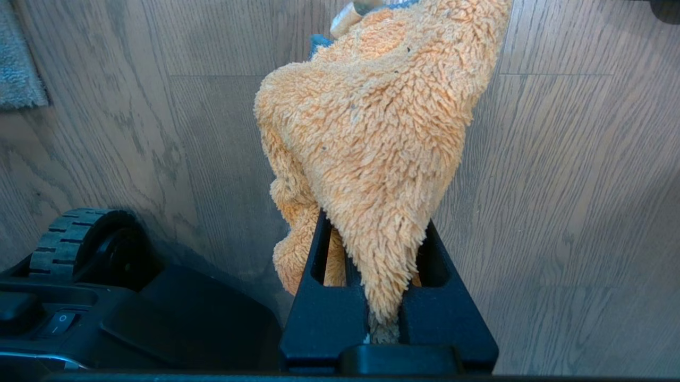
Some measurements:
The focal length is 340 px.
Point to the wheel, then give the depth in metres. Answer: column 74, row 233, 0.40 m
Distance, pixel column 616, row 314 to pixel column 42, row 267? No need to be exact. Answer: about 0.81 m
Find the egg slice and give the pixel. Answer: no egg slice in view
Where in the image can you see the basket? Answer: not in view
